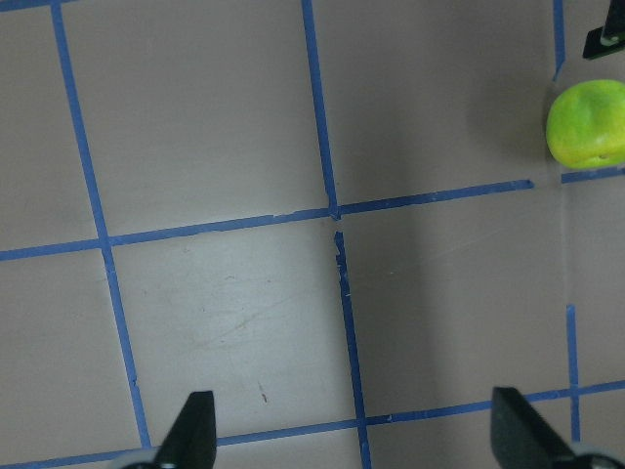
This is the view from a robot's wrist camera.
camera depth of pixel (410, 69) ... 17.6 inches
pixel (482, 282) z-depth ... 19.0 inches
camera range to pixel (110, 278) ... 18.6 inches
